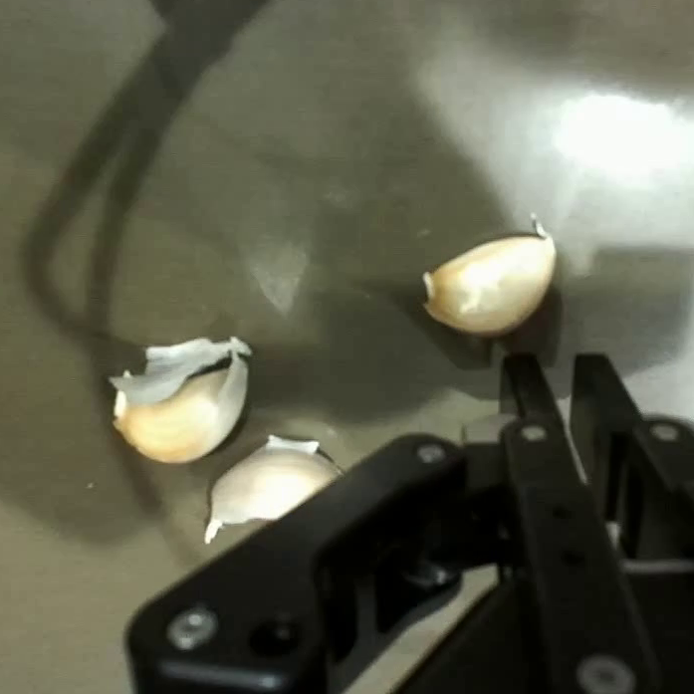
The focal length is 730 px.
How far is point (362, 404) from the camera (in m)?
0.185
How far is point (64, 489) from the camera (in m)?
0.194
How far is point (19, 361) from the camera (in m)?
0.179
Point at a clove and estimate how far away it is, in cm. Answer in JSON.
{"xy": [492, 288], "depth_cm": 16.5}
